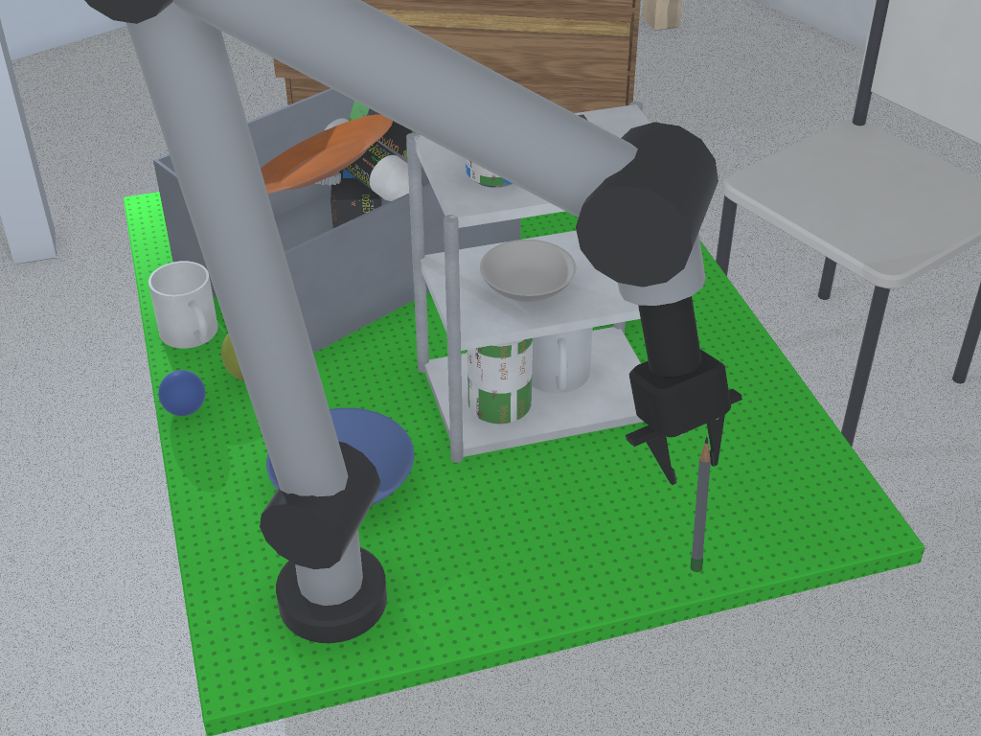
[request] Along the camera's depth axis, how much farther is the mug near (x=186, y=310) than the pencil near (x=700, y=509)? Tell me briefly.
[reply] About 1.9 ft further away.
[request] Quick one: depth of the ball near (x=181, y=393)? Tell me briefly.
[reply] About 5.2 ft from the camera.
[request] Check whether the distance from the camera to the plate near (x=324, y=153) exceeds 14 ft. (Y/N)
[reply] N.
